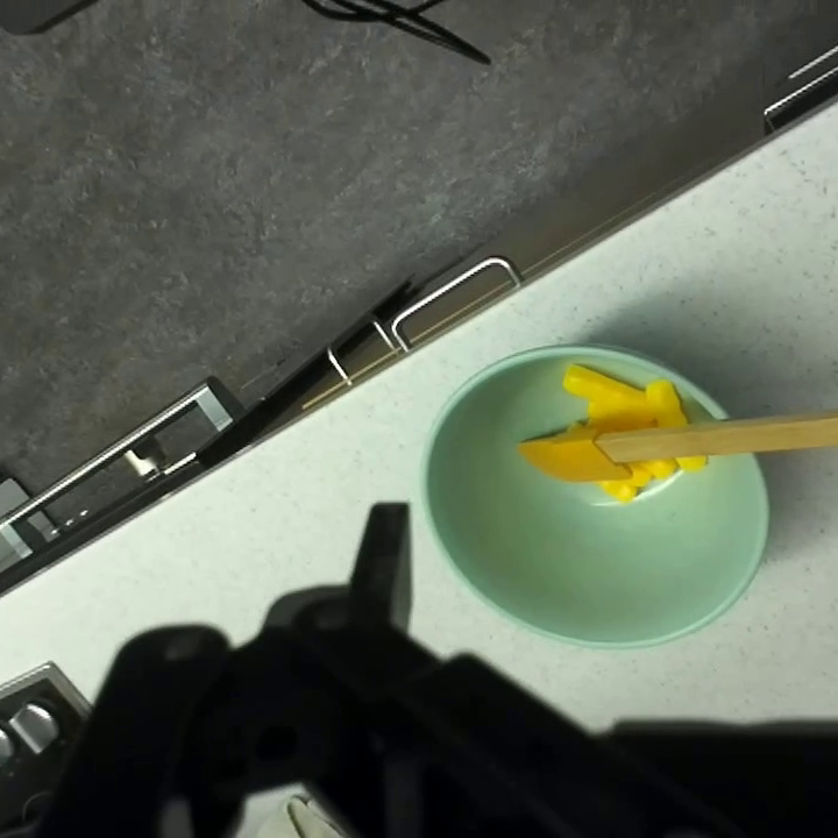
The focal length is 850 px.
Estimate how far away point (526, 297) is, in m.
0.455
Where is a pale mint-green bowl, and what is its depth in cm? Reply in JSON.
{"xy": [611, 574], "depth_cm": 44.2}
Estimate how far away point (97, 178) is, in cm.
145.2
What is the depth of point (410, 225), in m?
1.342
